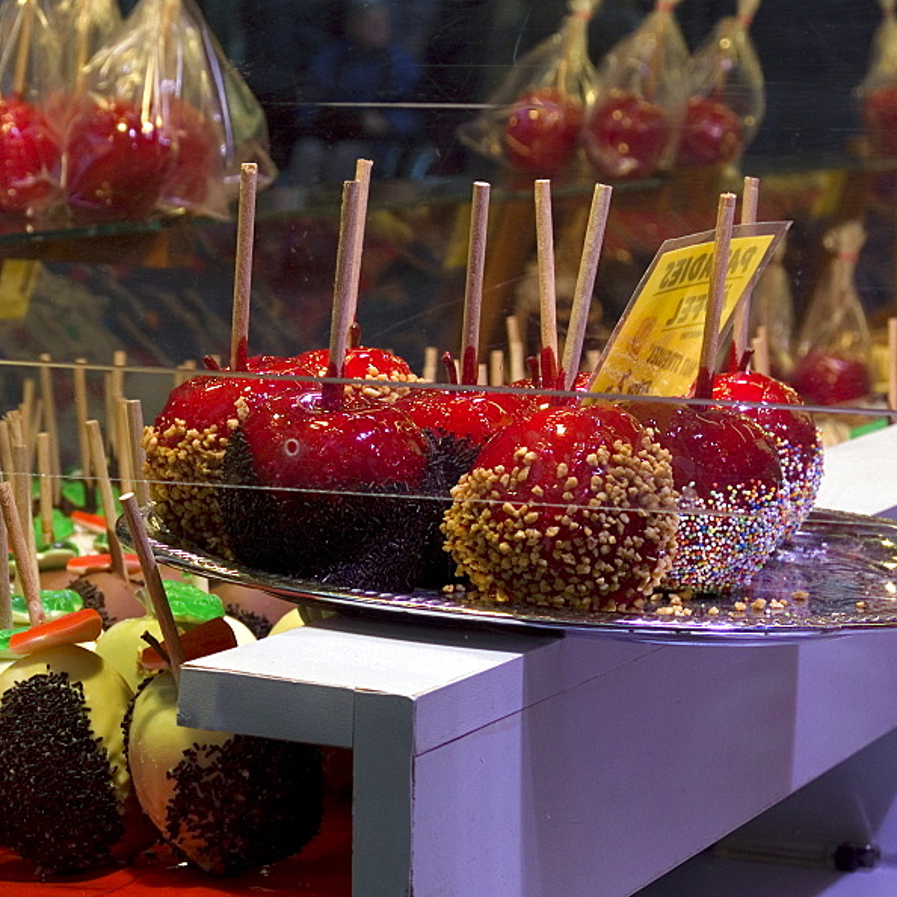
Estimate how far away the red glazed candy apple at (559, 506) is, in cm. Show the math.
Endpoints: (440, 525), (677, 524)
Actual size ≈ 11.8 cm
Size in pixels = sqrt((677 - 440)^2 + (525 - 524)^2) = 237 px
Focal length ≈ 1680 px
Distance from the camera = focal length * actual size / size in pixels = 1680 * 11.8 / 237 = 83.6 cm
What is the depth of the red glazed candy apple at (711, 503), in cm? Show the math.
Endpoints: (707, 407), (707, 594)
Actual size ≈ 9.6 cm
Size in pixels = 594 - 407 = 187 px
Distance from the camera = focal length * actual size / size in pixels = 1680 * 9.6 / 187 = 86.2 cm
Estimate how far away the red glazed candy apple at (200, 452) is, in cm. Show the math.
Endpoints: (261, 378), (194, 548)
Actual size ≈ 9.8 cm
Size in pixels = sqrt((261 - 194)^2 + (548 - 378)^2) = 183 px
Distance from the camera = focal length * actual size / size in pixels = 1680 * 9.8 / 183 = 90.0 cm
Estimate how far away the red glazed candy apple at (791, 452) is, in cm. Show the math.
Endpoints: (721, 372), (798, 529)
Actual size ≈ 9.3 cm
Size in pixels = sqrt((798 - 721)^2 + (529 - 372)^2) = 175 px
Distance from the camera = focal length * actual size / size in pixels = 1680 * 9.3 / 175 = 89.3 cm
